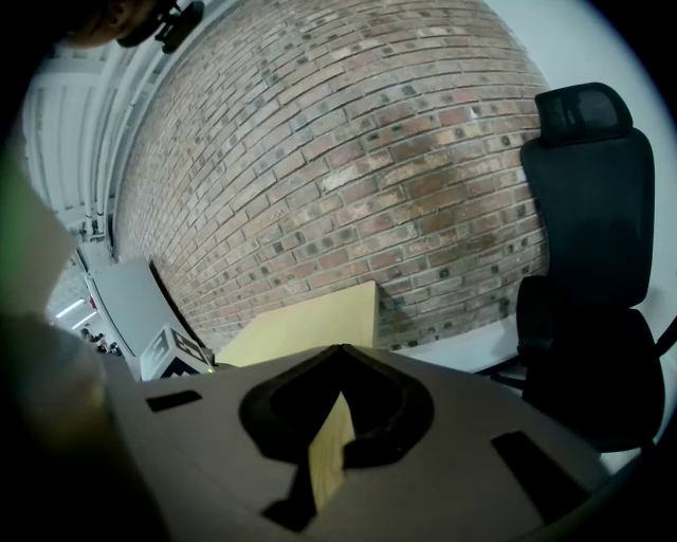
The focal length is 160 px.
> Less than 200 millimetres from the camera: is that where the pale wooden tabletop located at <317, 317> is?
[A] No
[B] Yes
A
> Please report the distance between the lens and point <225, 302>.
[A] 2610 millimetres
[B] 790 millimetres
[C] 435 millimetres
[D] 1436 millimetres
B
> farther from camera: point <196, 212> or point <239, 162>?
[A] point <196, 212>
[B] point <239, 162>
A
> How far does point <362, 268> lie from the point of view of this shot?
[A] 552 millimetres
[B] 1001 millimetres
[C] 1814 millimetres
A
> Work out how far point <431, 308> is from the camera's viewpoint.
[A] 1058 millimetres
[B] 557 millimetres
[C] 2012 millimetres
B
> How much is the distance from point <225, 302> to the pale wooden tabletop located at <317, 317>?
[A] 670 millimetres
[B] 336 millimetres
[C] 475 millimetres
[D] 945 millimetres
A
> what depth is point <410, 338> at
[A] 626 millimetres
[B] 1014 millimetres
A
